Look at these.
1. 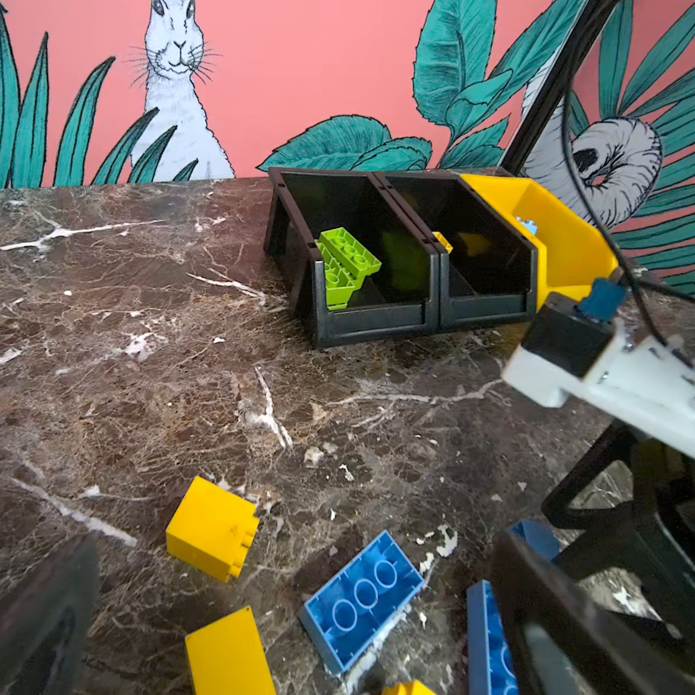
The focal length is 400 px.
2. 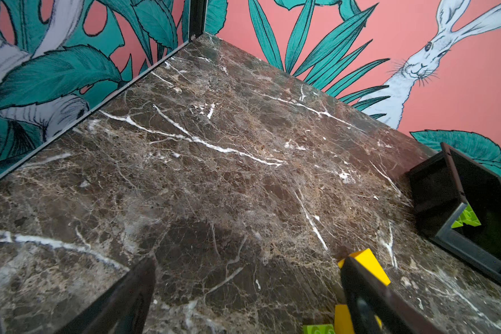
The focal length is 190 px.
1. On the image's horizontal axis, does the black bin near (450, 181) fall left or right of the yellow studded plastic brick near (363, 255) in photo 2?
Right.
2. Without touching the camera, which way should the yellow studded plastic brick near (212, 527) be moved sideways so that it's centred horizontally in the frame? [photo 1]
Right.
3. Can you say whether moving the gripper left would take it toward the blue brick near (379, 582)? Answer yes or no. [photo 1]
No.
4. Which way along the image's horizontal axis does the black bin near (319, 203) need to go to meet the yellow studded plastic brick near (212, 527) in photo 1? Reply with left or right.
Left.
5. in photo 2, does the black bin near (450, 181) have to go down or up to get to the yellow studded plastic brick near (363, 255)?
Down.
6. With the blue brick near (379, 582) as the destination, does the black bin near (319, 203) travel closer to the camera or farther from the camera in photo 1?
Closer.
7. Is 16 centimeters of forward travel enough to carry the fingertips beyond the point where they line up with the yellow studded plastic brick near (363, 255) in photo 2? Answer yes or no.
Yes.
